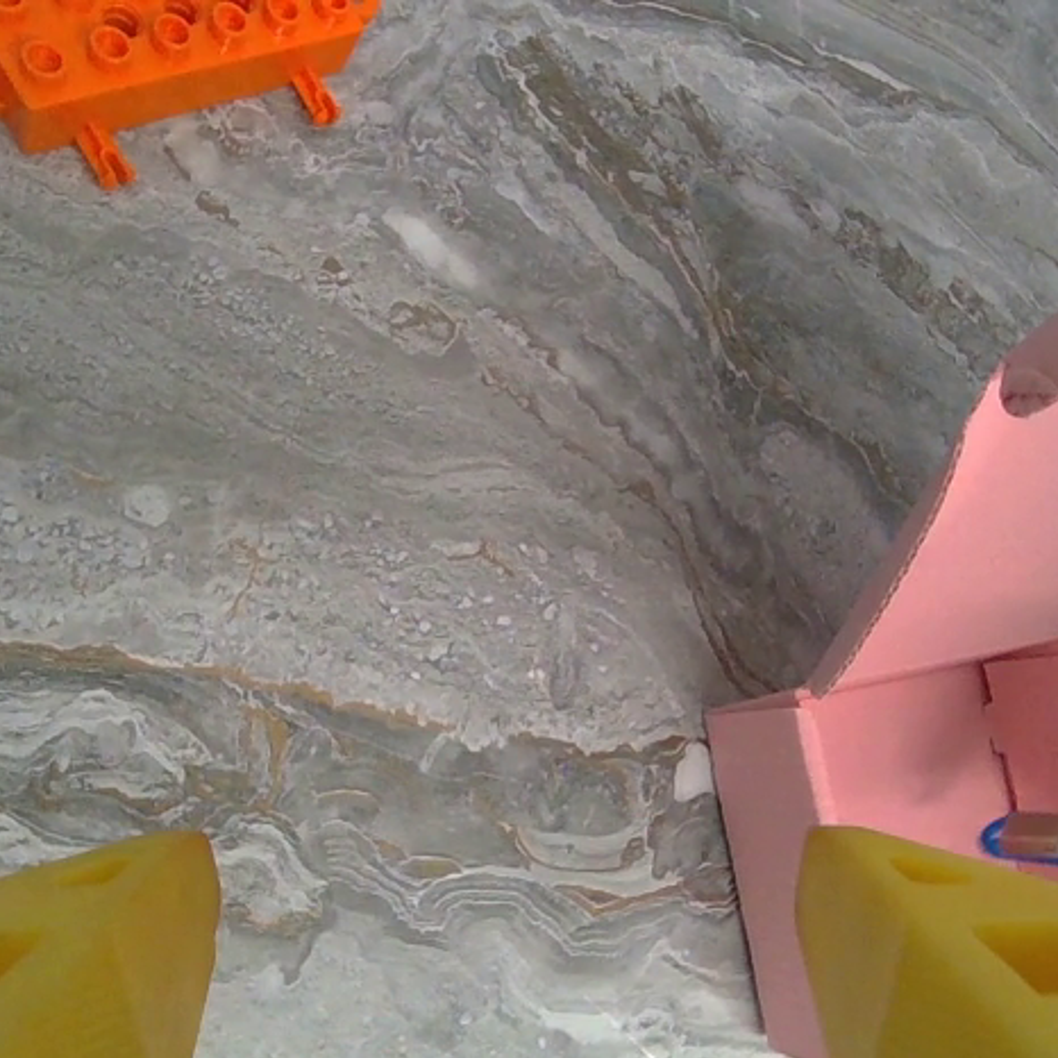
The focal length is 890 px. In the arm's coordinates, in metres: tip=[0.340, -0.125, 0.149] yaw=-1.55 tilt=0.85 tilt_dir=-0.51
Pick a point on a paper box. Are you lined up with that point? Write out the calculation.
Paper box: pixel (947, 714)
Where the gripper would land if lowered vertically: (218, 828)
Error right in the image ≈ 0.272 m
Error up in the image ≈ 0.035 m
Image right, in the arm's axes = (cos(yaw), sin(yaw)) = (cos(-1.55), sin(-1.55)) = (0.021, -1.000)
Image up, in the arm's axes = (-sin(yaw), cos(yaw)) = (1.000, 0.021)
Move = error right · image right + error up · image up = 0.272 · (0.021, -1.000) + 0.035 · (1.000, 0.021) = (0.041, -0.271) m
Goal = tip + move = (0.340, -0.125) + (0.041, -0.271) = (0.381, -0.396) m
Length of the move = √(0.041² + (-0.271)²) = 0.274 m
Lined up (within 0.02 m)? 0.274 ≥ 0.02, so no
